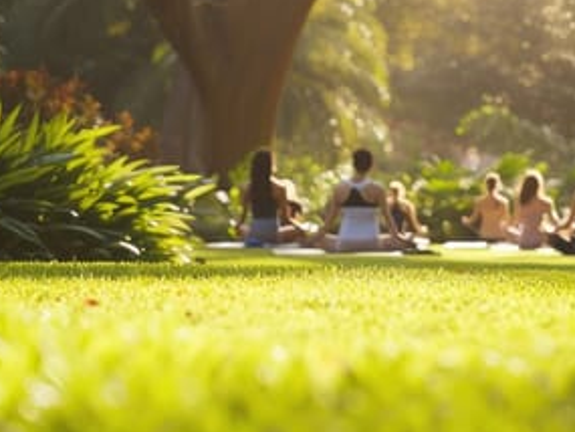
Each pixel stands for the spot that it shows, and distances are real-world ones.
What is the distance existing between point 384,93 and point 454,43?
10.6 m

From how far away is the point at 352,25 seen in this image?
35.1 metres

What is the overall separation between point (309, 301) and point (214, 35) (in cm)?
1514

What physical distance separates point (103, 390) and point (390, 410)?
24.6 inches

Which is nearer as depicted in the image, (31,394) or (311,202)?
(31,394)

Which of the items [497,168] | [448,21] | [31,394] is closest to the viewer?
[31,394]

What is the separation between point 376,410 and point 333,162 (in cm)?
3404

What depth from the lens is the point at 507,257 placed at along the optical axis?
54.6 ft

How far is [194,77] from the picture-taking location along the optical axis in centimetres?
2243

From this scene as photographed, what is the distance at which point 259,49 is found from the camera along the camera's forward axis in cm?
2212

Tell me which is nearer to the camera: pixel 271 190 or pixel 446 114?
pixel 271 190

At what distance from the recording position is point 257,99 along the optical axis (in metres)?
22.7

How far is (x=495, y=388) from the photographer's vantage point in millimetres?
3901

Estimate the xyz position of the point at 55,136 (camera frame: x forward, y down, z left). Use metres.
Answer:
(14.73, -0.73, 2.11)

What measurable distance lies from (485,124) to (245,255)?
22.3 metres

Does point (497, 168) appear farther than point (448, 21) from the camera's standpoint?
No

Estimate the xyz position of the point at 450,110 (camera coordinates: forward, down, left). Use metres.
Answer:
(57.11, -3.77, -5.82)

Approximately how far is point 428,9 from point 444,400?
1581 inches

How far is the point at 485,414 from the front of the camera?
3.40m

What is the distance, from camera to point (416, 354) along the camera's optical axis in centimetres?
458

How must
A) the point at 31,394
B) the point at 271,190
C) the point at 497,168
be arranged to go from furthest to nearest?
the point at 497,168 → the point at 271,190 → the point at 31,394

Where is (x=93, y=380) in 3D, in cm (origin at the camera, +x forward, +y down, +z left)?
(368, 37, 44)

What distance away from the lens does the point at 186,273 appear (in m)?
10.7
